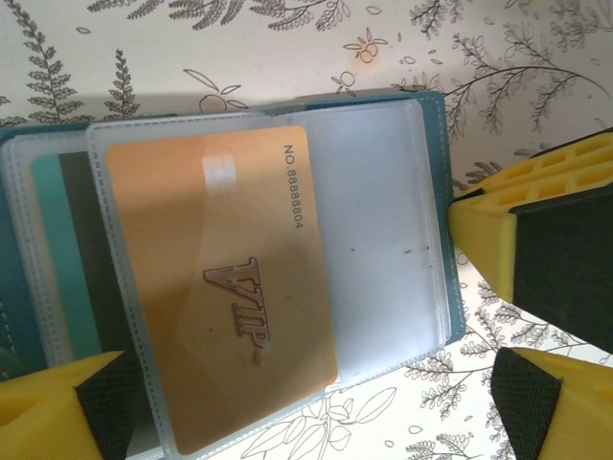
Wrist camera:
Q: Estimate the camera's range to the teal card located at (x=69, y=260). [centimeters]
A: 9.5 cm
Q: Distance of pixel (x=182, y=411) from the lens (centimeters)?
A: 9.9 cm
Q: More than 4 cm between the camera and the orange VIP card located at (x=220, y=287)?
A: yes
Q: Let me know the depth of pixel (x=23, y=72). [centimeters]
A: 10.2 cm
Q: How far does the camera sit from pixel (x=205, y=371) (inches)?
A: 4.0 in
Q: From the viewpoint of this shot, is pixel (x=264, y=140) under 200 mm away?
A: yes
